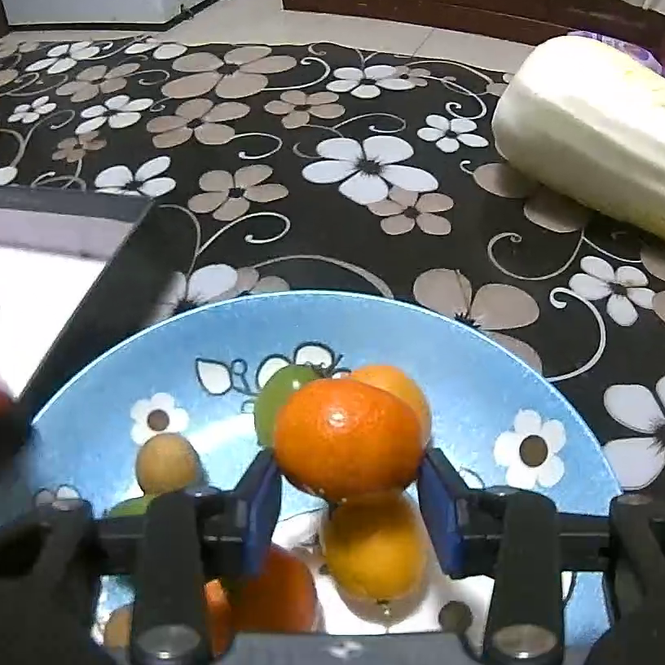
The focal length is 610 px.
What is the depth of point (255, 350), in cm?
22.9
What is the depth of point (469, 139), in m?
0.365
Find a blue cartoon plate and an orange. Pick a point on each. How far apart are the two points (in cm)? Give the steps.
Blue cartoon plate: pixel (191, 375), depth ~ 22.5 cm
Orange: pixel (345, 438), depth ~ 13.0 cm
Offset across the image ~ 5.9 cm
Depth offset = 22.5 - 13.0 = 9.5 cm
Straight-line distance = sqrt(offset across the image**2 + depth offset**2) = sqrt(5.9**2 + 9.5**2) = 11.2 cm
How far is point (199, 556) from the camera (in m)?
0.076
